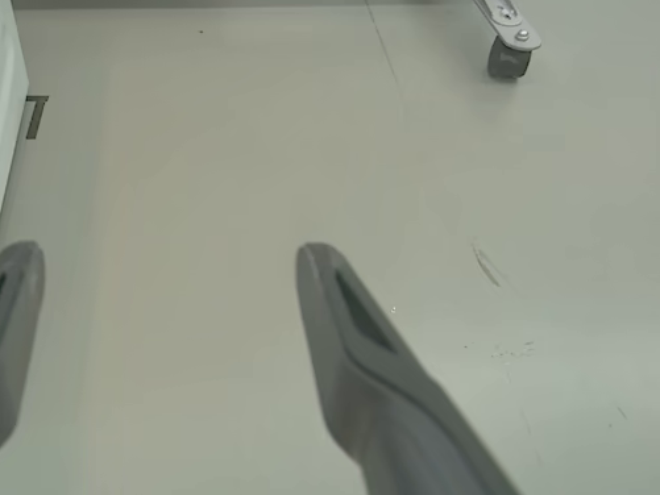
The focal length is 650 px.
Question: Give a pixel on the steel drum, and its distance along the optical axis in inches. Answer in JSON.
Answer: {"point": null, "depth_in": null}

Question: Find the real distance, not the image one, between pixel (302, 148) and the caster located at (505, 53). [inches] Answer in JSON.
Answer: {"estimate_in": 11.1}

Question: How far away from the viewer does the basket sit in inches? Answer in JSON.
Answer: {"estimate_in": null}

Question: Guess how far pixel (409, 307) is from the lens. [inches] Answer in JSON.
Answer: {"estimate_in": 24.9}

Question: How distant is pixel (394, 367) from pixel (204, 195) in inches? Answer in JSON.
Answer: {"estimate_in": 24.4}

